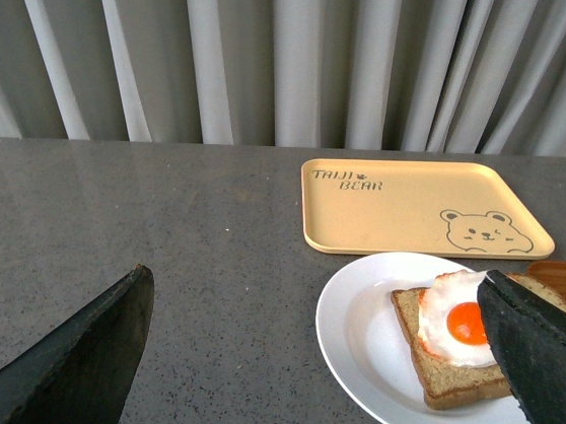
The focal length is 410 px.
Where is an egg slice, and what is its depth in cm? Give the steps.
Location: (451, 329)
Opposite edges: (447, 274), (459, 365)
Span in the image = √((459 - 447)² + (365 - 274)²) = 92 px
True span ≈ 7.5 cm
Depth = focal length × true span / span in the image = 410 × 7.5 / 92 = 33.4 cm
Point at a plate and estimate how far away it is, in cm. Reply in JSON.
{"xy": [365, 351], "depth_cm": 36.7}
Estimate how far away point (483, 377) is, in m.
0.318
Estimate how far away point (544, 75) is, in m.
0.638
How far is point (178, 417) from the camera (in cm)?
31.2
